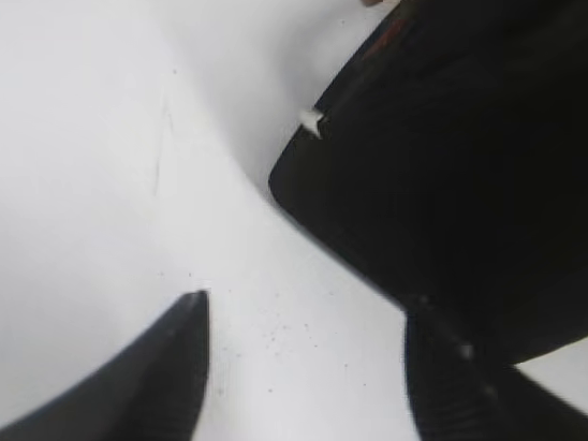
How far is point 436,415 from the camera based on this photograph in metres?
0.100

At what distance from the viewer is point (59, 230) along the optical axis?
20.5 cm

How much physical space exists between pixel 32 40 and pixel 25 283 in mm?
103

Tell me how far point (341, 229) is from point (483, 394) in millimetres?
149

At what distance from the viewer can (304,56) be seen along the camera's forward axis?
25.0cm

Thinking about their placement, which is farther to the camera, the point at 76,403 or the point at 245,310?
the point at 245,310

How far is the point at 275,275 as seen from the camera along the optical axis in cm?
22.0

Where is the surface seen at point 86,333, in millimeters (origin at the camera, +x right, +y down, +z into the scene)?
(-76, 41, 198)

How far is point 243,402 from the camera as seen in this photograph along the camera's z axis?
0.204 metres

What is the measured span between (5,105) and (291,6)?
5.35 inches

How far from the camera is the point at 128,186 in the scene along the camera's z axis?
215 millimetres

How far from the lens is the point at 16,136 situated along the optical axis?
8.28 inches

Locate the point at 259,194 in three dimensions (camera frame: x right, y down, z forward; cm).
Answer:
(-1.5, -1.1, 22.7)

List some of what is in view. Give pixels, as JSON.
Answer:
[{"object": "bag", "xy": [490, 144]}]

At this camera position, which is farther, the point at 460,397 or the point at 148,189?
the point at 148,189

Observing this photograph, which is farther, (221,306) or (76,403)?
(221,306)

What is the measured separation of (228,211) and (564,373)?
0.540 feet

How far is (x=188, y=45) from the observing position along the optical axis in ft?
0.779
